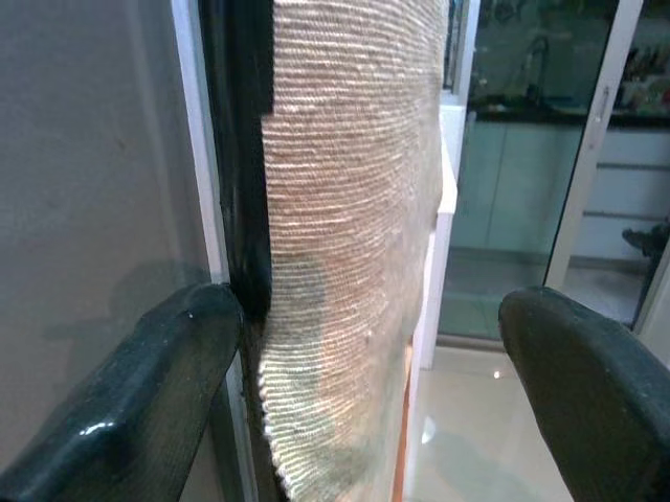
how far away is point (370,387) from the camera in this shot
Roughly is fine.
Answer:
5 inches
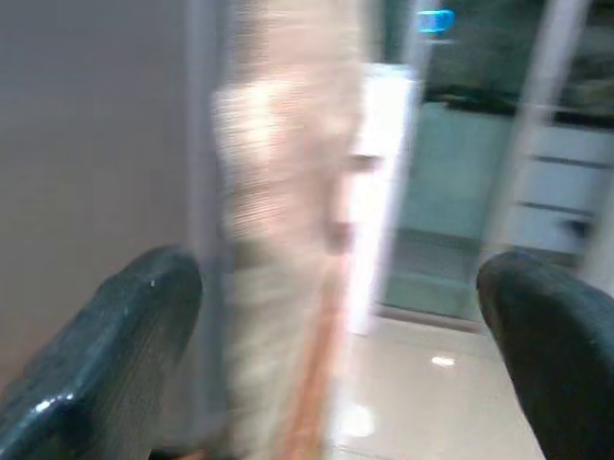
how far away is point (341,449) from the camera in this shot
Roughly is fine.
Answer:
38 inches
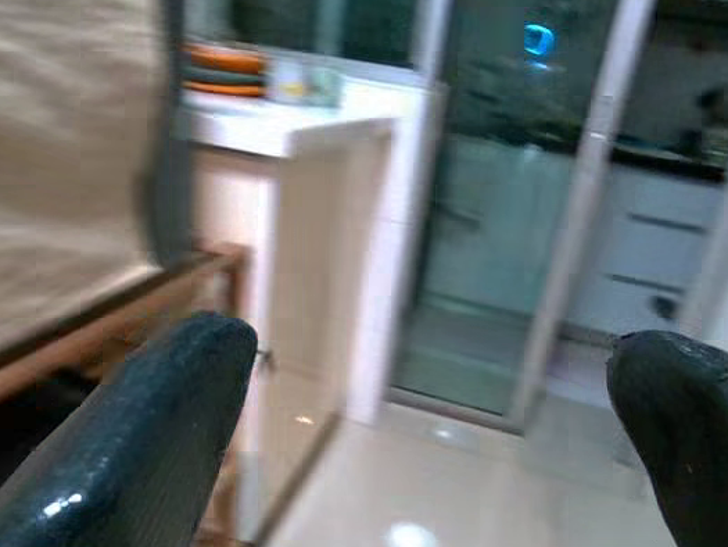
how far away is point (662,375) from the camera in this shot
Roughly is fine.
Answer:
3 inches
